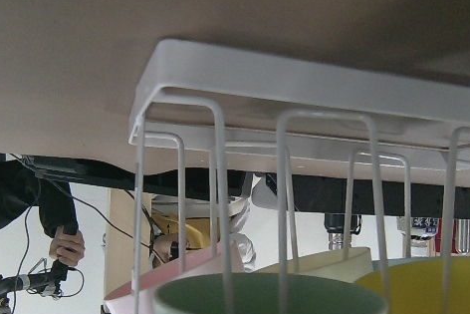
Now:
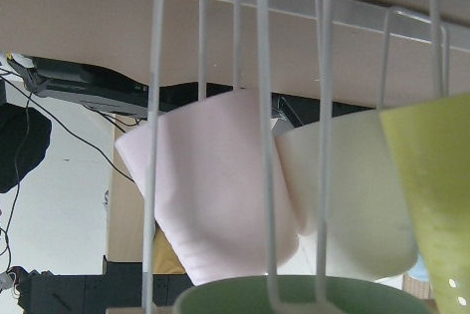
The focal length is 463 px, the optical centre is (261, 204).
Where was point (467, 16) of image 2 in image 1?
[427, 143]
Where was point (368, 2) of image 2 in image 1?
[335, 137]
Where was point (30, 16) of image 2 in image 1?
[25, 139]
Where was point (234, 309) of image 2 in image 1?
out of view
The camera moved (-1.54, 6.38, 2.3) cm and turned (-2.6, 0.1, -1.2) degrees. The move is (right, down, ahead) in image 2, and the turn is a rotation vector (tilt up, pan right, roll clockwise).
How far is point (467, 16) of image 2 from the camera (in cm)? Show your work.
Match in image 1: (427, 143)
Lens distortion: small
Corrected for the turn = (427, 143) rotated by (2.6, -0.1, 1.2) degrees = (429, 125)
Disparity in y = 125 − 16 = 109 px
Pixels from centre = 125 − 204 = -79 px
Depth = (focal length × move down − pixels from centre × move ahead) ÷ disparity = (463 × 6.38 − (-79) × 2.3) ÷ 109 = (2953.94 − (-181.7)) ÷ 109 = 3135.64 ÷ 109 = 28.8 cm
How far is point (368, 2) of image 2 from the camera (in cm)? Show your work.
Match in image 1: (335, 137)
Lens distortion: small
Corrected for the turn = (335, 137) rotated by (2.6, -0.1, 1.2) degrees = (336, 117)
Disparity in y = 117 − 2 = 115 px
Pixels from centre = 117 − 204 = -87 px
Depth = (focal length × move down − pixels from centre × move ahead) ÷ disparity = (463 × 6.38 − (-87) × 2.3) ÷ 115 = (2953.94 − (-200.1)) ÷ 115 = 3154.04 ÷ 115 = 27.4 cm
